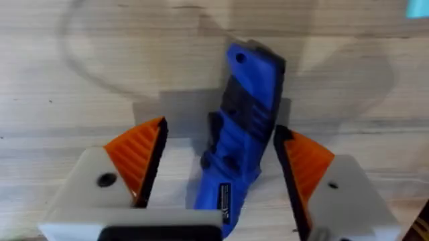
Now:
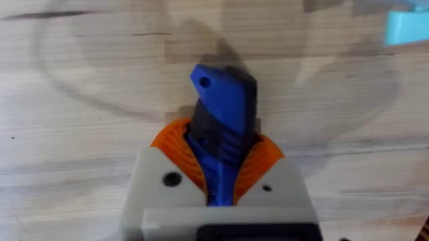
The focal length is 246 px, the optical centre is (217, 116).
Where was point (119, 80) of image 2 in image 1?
[154, 50]
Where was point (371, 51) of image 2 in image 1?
[387, 34]
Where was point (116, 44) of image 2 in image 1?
[154, 15]
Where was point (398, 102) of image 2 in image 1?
[409, 85]
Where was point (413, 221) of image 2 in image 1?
[413, 204]
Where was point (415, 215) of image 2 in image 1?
[416, 198]
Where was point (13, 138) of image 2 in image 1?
[49, 102]
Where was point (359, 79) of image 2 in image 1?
[374, 61]
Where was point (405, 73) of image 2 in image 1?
[417, 57]
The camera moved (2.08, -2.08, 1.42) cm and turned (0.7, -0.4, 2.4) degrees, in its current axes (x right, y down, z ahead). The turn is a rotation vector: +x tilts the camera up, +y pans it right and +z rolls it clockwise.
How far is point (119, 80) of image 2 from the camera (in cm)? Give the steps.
In image 1: (154, 50)
Lens distortion: small
Without the rotation = (154, 50) rotated by (-0.7, 0.4, -2.4) degrees = (153, 56)
Shift in x = 153 − 119 = 34 px
Pixels from centre = 153 − 217 = -64 px
Depth = (focal length × move right − pixels from centre × move ahead) / shift = (246 × 2.08 − (-64) × 1.42) / 34 = (511.68 − (-90.88)) / 34 = 602.56 / 34 = 17.7 cm
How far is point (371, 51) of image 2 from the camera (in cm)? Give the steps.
In image 1: (387, 34)
Lens distortion: small
Without the rotation = (387, 34) rotated by (-0.7, 0.4, -2.4) degrees = (385, 30)
Shift in y = 30 − 51 = -21 px
Pixels from centre = 30 − 116 = -86 px
Depth = (focal length × move down − pixels from centre × move ahead) / shift = (246 × (-2.08) − (-86) × 1.42) / (-21) = (-511.68 − (-122.12)) / (-21) = -389.56 / (-21) = 18.6 cm
